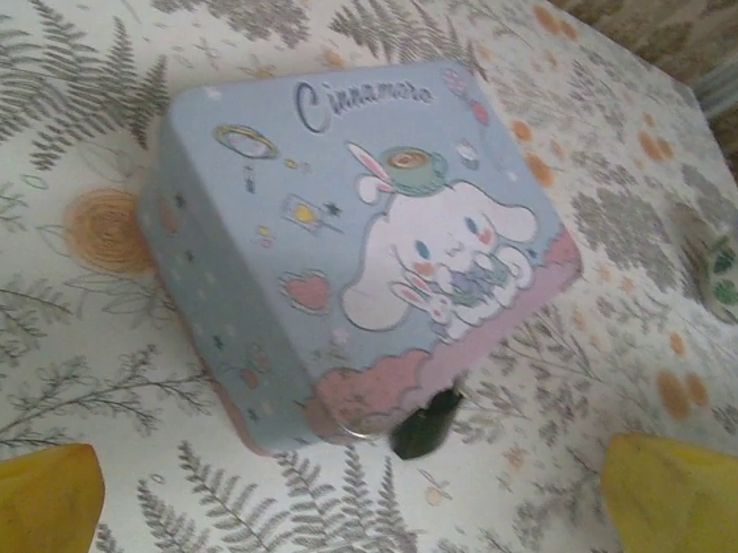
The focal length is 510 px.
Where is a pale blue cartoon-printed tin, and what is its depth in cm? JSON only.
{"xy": [349, 237], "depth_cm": 18.2}
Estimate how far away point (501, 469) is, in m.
0.275
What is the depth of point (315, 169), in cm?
18.5
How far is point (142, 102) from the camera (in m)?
0.247
